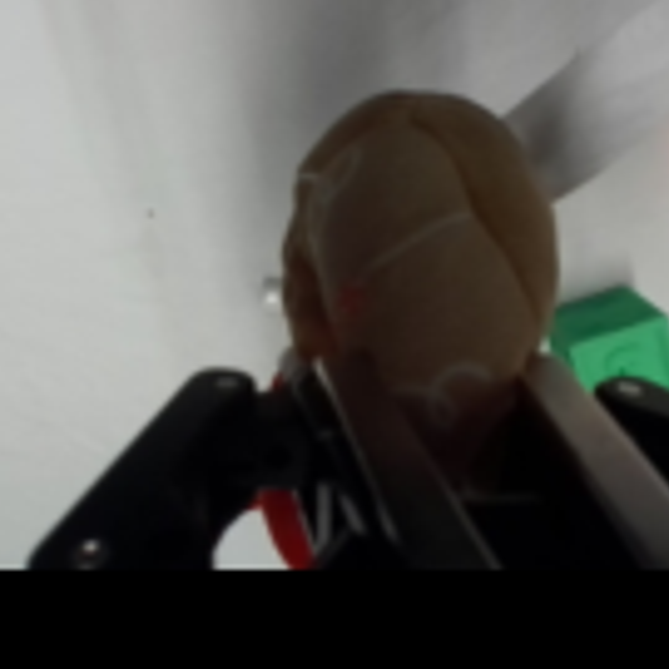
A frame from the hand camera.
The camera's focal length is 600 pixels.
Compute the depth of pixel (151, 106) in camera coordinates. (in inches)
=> 13.7 in
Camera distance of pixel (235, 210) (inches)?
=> 14.8 in
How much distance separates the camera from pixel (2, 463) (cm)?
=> 45.1 cm
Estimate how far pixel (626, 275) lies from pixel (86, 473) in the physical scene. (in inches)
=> 15.9 in
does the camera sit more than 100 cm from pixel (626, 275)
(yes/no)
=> no
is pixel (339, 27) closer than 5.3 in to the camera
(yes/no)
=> no
